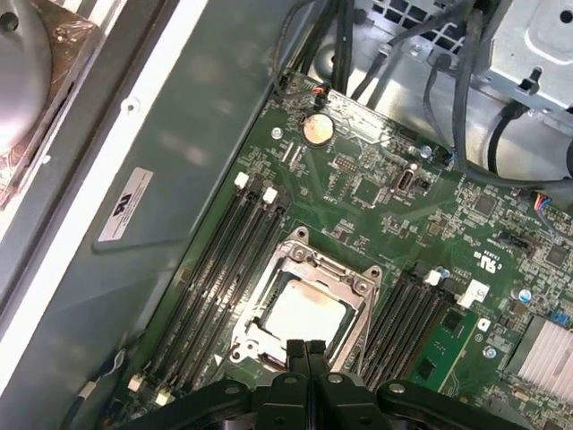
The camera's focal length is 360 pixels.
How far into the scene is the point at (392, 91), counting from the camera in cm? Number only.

25.2

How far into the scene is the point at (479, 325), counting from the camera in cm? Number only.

23.5

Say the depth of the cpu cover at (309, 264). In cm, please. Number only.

23.2

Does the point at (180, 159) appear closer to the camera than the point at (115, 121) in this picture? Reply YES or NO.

NO

